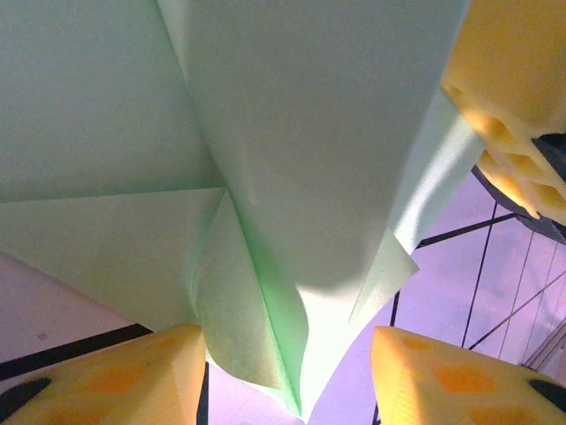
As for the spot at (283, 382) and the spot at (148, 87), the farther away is the spot at (283, 382).
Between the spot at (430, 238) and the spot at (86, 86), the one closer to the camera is the spot at (86, 86).
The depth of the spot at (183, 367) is 77 mm.
